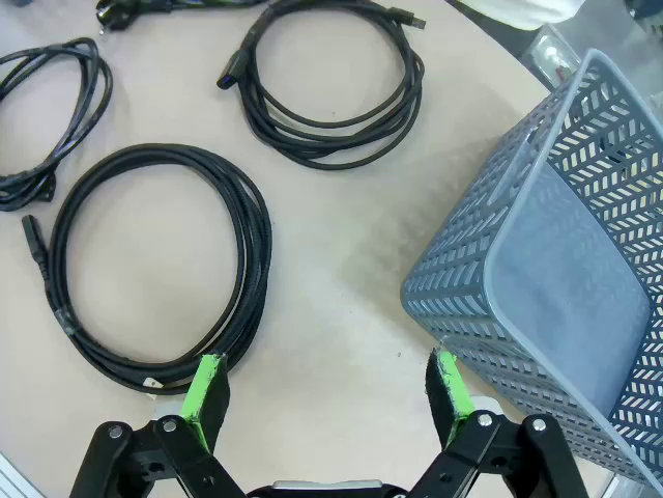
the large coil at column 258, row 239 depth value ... 241 millimeters
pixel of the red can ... Not in this picture
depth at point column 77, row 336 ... 209 millimeters
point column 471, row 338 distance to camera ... 200 millimeters
